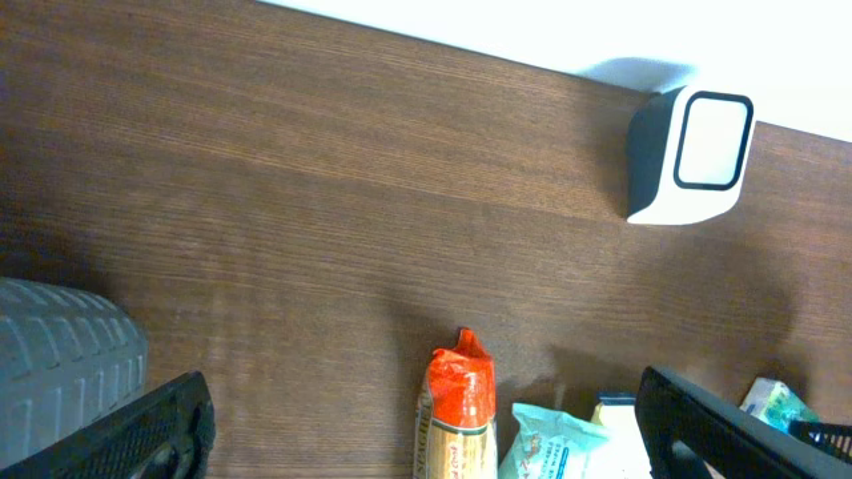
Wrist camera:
Looking at the image, is the bag @ (457, 403) situated on the gripper's left or right? Answer in a sentence.
I'd say right.

whats the distance gripper tips -> the grey ribbed bin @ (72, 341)
Tell me briefly.
Approximately 23.6 cm.

How far does the hand have to reach forward to get level with the bag @ (457, 403)? Tell me briefly.
Approximately 17.2 cm.

